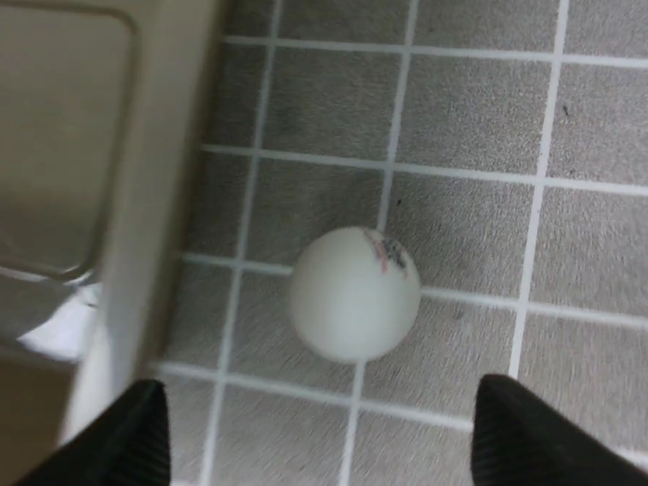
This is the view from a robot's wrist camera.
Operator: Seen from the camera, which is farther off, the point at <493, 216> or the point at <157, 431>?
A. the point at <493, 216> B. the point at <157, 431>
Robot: A.
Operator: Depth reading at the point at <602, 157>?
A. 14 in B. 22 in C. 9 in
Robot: C.
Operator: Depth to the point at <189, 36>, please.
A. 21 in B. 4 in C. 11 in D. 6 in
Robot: D.
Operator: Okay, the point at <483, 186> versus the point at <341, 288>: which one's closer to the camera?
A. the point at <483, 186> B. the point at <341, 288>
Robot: B.
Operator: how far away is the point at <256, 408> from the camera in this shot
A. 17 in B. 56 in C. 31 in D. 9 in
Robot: D.
